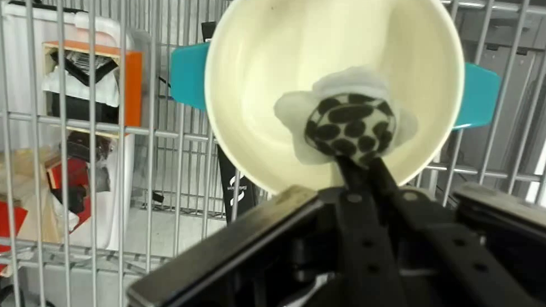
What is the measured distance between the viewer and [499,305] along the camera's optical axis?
0.075 m

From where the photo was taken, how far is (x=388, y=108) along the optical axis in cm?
15.2

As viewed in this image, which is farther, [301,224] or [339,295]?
[301,224]

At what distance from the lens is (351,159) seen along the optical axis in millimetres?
157

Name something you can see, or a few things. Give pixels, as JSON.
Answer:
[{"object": "dish", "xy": [324, 11]}]

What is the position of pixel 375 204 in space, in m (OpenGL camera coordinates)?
(0.031, -0.016, -0.123)

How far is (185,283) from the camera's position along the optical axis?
0.088 meters

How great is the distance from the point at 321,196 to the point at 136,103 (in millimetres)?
611

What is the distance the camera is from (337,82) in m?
0.159

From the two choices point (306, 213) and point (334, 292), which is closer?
point (334, 292)

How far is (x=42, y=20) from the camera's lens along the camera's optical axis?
70.3cm

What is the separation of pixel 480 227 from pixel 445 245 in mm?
27

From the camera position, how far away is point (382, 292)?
7.8 centimetres

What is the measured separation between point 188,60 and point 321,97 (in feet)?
0.271

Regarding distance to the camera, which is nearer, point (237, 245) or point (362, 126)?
point (237, 245)

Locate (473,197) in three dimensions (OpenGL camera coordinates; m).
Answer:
(0.061, -0.013, -0.123)

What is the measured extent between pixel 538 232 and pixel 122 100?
0.546 metres

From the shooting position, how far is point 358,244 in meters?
0.095
